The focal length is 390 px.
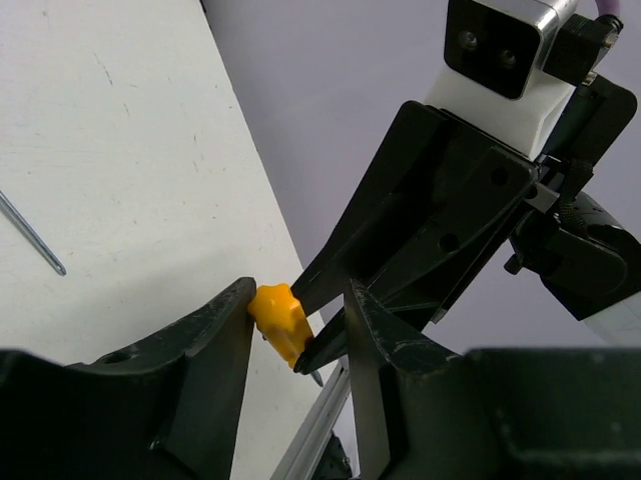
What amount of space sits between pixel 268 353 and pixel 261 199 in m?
0.243

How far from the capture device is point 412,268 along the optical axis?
0.547ft

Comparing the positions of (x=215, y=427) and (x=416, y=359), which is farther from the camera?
(x=215, y=427)

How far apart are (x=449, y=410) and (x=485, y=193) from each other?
137 mm

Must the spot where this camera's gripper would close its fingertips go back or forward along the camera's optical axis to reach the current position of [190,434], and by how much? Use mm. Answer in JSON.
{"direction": "back", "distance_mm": 74}

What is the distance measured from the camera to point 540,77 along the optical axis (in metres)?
0.166

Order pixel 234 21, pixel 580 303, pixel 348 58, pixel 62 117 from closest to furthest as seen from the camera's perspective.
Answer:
pixel 580 303 → pixel 62 117 → pixel 348 58 → pixel 234 21

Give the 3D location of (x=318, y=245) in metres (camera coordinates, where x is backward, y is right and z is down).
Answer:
(-0.740, 0.011, 0.003)

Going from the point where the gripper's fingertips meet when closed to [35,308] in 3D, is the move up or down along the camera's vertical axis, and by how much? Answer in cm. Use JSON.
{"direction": "down", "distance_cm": 2.8}

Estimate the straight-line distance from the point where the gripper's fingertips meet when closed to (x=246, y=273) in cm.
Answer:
38.1

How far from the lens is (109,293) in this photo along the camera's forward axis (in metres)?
0.327

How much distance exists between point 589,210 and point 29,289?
377 millimetres

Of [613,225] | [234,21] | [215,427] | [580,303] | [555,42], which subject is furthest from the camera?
[234,21]

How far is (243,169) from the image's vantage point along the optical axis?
60.1 cm

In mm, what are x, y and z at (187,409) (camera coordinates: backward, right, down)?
(-74, -24, 31)

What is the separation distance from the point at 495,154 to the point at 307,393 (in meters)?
0.486

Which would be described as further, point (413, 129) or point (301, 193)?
point (301, 193)

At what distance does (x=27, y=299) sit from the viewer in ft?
0.880

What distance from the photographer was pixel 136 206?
1.258ft

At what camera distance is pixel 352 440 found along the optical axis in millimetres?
644

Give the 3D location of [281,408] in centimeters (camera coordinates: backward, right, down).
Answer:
(-49.6, -3.9, 20.9)

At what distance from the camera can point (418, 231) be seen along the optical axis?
0.555ft

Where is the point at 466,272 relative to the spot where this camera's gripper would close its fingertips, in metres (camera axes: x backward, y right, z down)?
(-0.040, 0.079, -0.003)

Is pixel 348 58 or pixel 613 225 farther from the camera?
pixel 348 58

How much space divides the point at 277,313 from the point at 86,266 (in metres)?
0.251

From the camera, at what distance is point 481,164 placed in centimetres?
16.2

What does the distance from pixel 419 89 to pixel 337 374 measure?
0.496 metres
